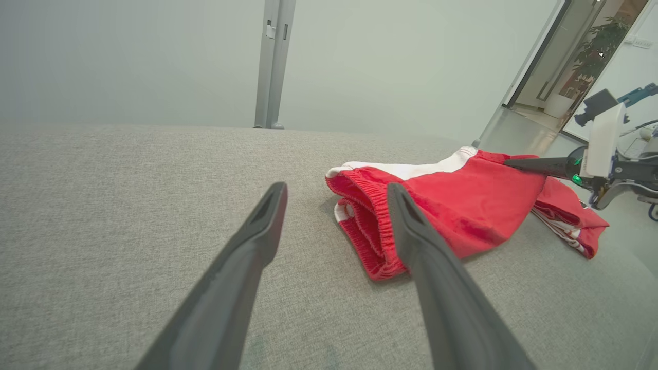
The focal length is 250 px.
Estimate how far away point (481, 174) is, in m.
0.357
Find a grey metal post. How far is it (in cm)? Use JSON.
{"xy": [273, 62], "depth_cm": 64.4}
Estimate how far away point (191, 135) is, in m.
0.335
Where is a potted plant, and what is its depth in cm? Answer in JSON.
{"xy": [597, 48], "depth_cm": 289.3}
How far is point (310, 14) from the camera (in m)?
0.615
